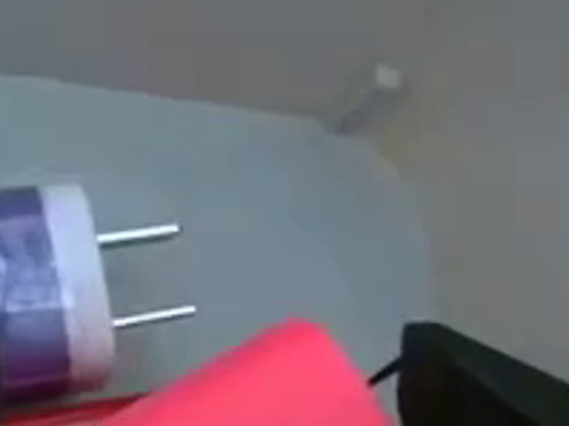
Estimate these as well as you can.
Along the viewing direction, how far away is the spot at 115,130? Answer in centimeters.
15.4 centimeters
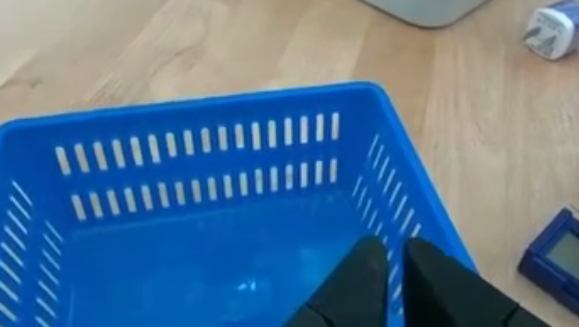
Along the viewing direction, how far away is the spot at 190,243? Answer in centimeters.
24.7 centimeters
